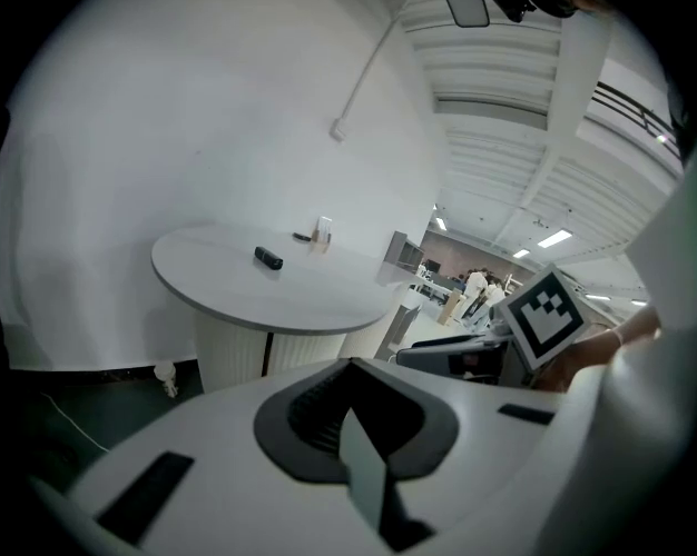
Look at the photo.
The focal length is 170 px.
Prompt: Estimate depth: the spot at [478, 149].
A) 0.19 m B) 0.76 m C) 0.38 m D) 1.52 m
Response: D

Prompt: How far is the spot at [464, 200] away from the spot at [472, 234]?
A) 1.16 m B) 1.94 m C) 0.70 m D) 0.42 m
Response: B

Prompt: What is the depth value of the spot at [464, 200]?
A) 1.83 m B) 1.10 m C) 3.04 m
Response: C

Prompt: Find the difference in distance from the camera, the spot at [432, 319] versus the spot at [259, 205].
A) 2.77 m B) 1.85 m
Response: A

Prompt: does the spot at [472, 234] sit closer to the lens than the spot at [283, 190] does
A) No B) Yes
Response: A

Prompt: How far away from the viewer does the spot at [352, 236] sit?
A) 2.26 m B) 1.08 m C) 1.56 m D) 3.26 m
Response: B

